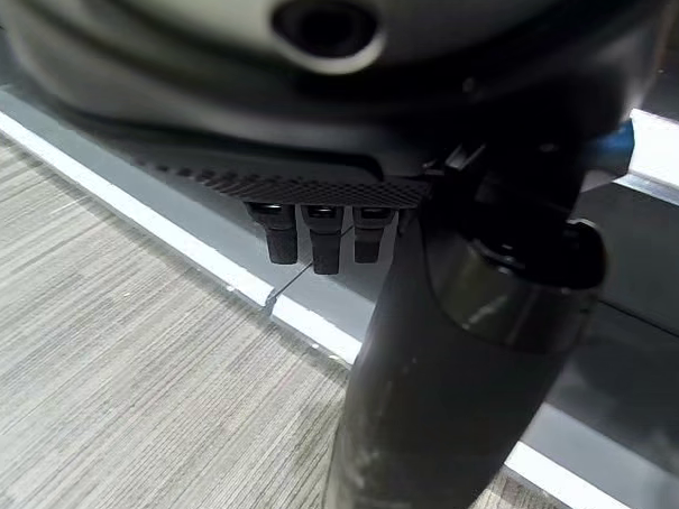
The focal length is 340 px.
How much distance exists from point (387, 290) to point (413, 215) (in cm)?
1.7

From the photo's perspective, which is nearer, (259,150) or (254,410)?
(259,150)

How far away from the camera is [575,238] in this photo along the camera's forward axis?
5.9 cm

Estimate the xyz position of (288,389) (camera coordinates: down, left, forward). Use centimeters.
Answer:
(22.0, 8.1, 54.9)

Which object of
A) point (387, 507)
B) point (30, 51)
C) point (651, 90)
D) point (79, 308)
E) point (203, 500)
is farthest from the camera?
point (79, 308)

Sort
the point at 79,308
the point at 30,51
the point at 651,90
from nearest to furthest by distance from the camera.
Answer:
the point at 30,51
the point at 651,90
the point at 79,308

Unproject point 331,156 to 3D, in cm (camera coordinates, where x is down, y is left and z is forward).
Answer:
(-1.8, 0.1, 6.2)

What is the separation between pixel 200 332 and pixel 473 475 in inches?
24.61

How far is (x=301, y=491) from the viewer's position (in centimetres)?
45.9

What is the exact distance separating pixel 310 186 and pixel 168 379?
0.603 metres

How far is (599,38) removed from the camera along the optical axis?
4.3 cm

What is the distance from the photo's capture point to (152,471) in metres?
0.481

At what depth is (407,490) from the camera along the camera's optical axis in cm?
7.5

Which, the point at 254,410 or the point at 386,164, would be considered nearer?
the point at 386,164

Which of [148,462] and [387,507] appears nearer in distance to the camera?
[387,507]

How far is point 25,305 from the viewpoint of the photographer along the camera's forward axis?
67.5cm

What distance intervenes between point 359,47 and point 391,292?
44mm

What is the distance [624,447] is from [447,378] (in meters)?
0.487

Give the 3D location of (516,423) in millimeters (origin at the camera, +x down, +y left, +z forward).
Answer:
(33, -34, 63)

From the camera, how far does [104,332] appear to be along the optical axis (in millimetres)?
629

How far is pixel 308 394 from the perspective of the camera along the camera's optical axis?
1.784 ft

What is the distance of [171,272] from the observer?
2.344 feet

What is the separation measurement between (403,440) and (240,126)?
0.069 m
